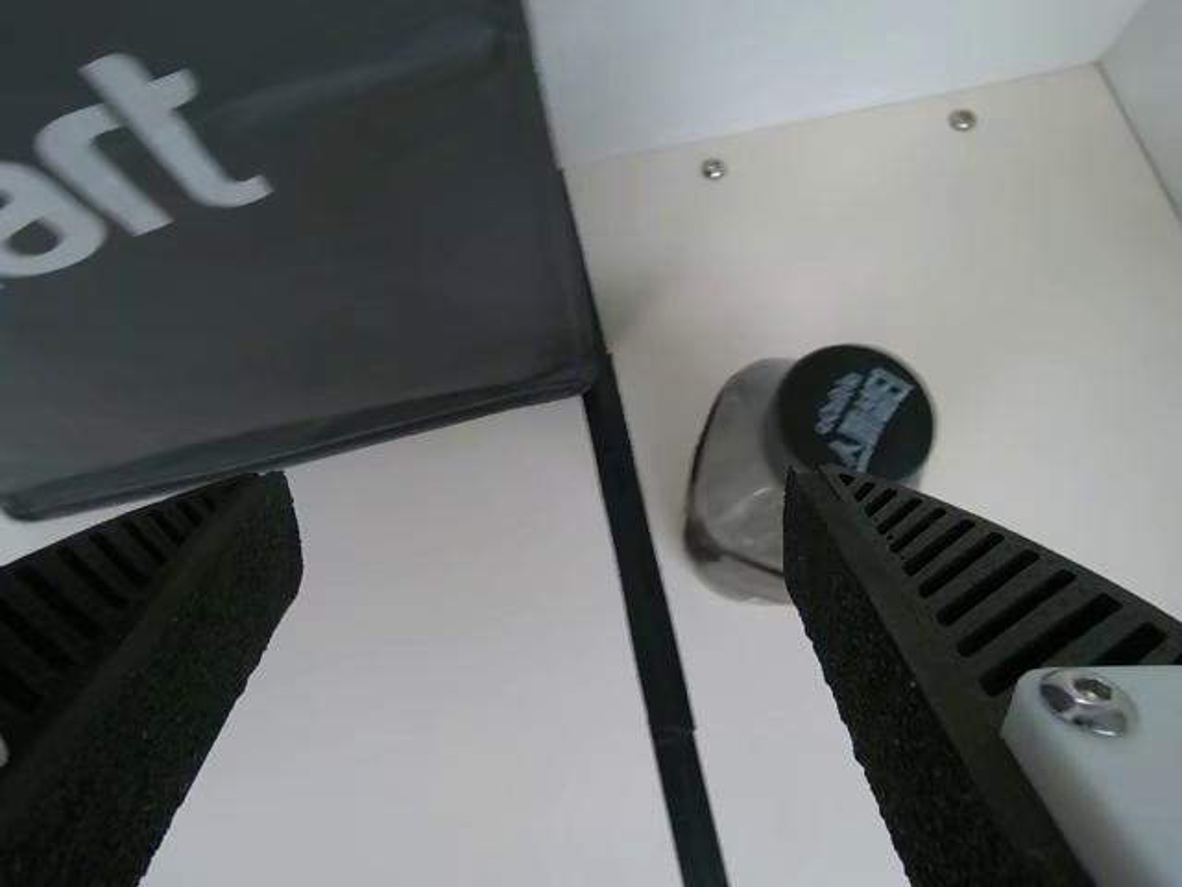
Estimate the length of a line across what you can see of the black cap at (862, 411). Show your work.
Physical size ≈ 3.8 cm
Edge pixels: (774, 405), (932, 417)
Size in pixels = √((932 - 774)² + (417 - 405)²) = 158 px
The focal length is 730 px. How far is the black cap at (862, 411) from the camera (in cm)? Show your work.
Distance from the camera = focal length · physical size / size in pixels = 730 · 3.8 / 158 = 17.6 cm
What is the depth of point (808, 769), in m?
0.301
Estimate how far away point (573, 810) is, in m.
0.301
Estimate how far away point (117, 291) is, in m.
0.195
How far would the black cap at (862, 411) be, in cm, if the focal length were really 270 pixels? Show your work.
Distance from the camera = focal length · physical size / size in pixels = 270 · 3.8 / 158 = 6.5 cm
